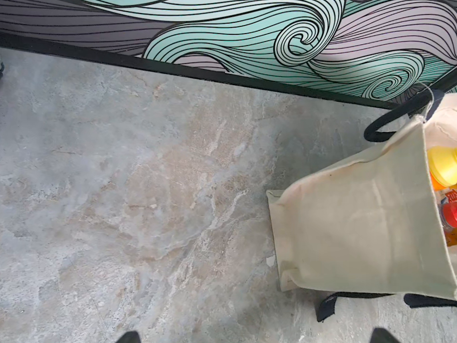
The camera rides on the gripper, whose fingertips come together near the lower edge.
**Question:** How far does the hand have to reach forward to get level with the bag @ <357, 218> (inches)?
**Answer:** about 7.1 inches

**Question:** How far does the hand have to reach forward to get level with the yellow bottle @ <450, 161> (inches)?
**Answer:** about 10.5 inches

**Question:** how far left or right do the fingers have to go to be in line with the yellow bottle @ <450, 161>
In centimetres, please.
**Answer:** right 25.7 centimetres

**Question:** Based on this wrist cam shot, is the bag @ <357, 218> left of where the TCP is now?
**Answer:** no

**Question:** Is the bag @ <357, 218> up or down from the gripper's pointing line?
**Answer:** down

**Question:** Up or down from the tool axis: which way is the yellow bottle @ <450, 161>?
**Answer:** down

